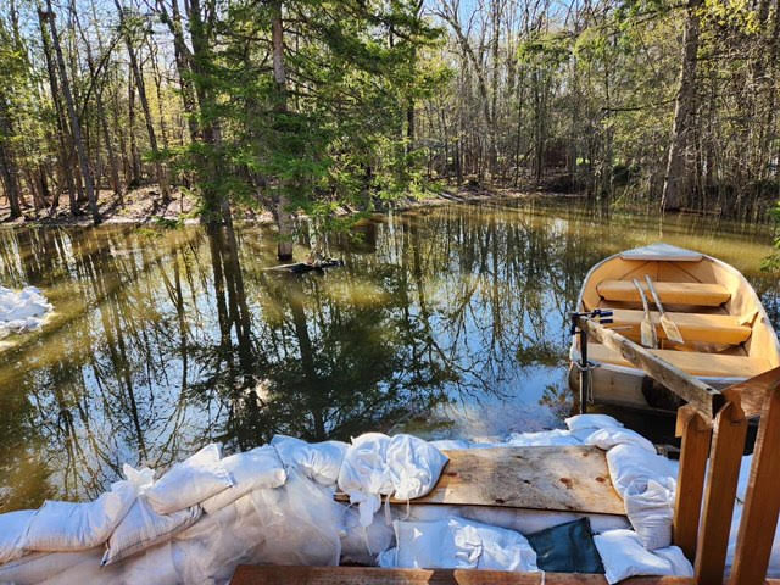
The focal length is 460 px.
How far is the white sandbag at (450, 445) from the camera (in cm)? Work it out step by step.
Opposite edges: (431, 443), (471, 442)
True size ≈ 30.6 cm
Apparent size = √((471 - 431)² + (443 - 442)²) = 40 px
Depth = focal length · true size / apparent size = 460 · 30.6 / 40 = 351.9 cm
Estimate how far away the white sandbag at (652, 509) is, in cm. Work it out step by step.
Opposite edges: (650, 478), (650, 550)
True size ≈ 37.2 cm
Apparent size = 550 - 478 = 72 px
Depth = focal length · true size / apparent size = 460 · 37.2 / 72 = 237.7 cm
